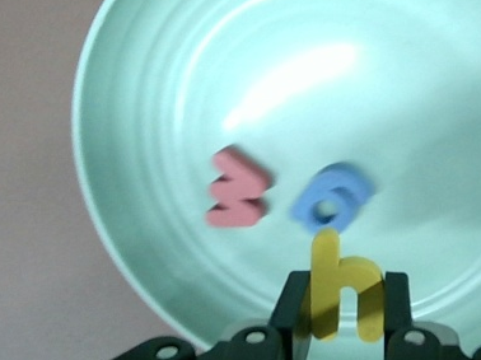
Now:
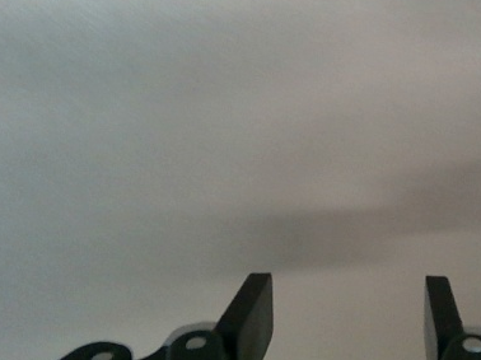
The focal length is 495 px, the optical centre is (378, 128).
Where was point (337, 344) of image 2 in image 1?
out of view
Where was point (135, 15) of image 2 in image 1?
out of view
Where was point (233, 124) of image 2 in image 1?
out of view
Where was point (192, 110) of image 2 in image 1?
out of view
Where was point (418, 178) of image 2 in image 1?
out of view
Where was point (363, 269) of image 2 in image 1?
out of view
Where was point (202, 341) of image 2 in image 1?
on the gripper
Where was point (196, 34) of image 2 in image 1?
out of view
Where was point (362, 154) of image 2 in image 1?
out of view
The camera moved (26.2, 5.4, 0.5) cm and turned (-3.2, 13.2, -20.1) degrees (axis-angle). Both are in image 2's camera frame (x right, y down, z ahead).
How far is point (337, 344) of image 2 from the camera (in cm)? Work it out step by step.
Same point in image 1: out of view, so can't triangulate
Depth ≈ 24.4 cm
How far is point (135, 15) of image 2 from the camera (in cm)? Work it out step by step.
Same point in image 1: out of view, so can't triangulate
Depth ≈ 19.7 cm
